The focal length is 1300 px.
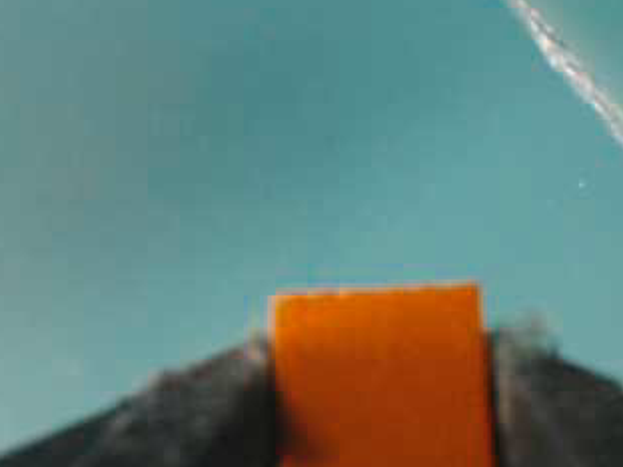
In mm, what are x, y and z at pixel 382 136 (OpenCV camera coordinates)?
(17, -23, 317)

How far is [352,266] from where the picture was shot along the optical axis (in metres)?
0.31

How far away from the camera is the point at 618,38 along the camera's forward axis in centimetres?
30.2

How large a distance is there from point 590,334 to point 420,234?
0.154ft

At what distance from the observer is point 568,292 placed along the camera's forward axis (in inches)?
12.04

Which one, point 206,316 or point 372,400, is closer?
point 372,400

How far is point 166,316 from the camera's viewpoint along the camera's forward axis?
31.5 centimetres

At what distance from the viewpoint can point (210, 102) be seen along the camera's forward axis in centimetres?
32.2

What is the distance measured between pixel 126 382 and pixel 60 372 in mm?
16

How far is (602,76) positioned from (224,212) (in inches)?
3.77

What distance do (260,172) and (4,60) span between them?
2.74 inches

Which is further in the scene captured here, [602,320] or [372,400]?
[602,320]

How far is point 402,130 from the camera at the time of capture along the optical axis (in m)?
0.32

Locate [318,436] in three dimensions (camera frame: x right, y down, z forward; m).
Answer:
(0.001, 0.022, 0.143)

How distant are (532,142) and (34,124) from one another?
0.399 ft

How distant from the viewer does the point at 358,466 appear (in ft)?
0.47

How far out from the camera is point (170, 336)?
0.32 meters

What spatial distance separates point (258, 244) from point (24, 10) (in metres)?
0.08

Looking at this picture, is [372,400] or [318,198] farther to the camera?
[318,198]

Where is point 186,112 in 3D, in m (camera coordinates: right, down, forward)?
(-0.030, -0.029, 0.322)

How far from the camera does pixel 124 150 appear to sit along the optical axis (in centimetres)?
32.3
